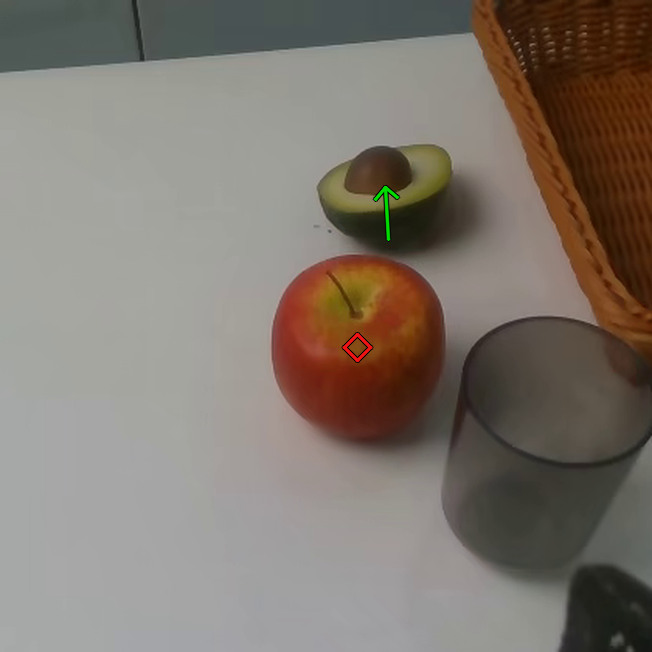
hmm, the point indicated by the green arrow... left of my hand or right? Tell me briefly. Right, as far as I can tell.
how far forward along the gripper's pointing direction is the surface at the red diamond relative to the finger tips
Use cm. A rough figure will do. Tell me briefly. Roughly 27 cm.
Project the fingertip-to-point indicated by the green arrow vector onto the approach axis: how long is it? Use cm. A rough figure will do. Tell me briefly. Roughly 39 cm ahead of the tips.
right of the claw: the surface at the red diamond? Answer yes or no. yes
